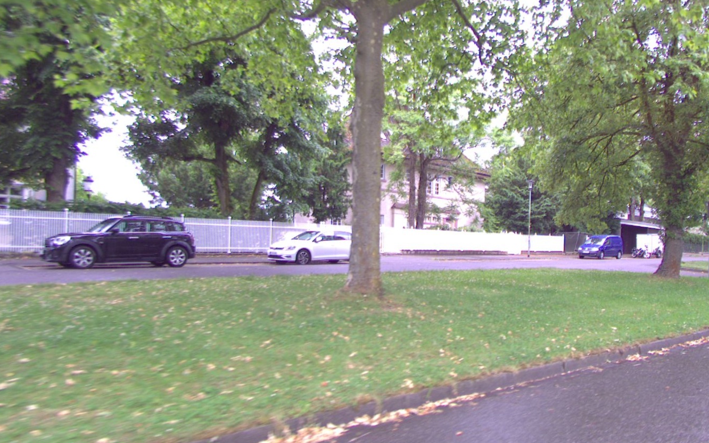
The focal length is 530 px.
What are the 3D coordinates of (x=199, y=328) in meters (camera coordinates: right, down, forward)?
(-2.03, 1.37, 7.16)

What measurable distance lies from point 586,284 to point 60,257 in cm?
1468

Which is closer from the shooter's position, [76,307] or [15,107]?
[76,307]

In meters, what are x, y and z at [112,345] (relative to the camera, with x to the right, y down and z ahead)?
(-2.74, 1.37, 6.25)

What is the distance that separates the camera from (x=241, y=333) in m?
6.95

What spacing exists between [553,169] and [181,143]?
18.0 meters

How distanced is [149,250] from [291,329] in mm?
11394

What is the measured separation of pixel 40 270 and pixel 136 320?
858 cm

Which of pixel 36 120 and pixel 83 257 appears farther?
pixel 36 120

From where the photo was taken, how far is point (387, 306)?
29.0 ft

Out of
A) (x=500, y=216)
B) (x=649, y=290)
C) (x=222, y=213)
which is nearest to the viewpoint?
(x=649, y=290)

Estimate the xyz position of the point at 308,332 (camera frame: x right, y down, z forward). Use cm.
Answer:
(-60, 143, 712)

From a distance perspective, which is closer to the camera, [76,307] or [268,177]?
[76,307]

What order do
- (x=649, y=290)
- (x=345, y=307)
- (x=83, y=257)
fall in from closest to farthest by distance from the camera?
(x=345, y=307) < (x=649, y=290) < (x=83, y=257)

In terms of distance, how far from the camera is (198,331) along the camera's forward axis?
6.88 metres

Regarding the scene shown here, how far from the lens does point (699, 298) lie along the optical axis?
1255 centimetres

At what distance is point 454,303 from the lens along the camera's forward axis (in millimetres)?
9637

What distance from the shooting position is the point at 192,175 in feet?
114

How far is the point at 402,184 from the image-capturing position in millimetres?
36292

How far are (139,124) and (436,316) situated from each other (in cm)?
2131

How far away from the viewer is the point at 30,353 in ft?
19.2

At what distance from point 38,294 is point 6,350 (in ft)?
10.9

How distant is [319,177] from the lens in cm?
2722
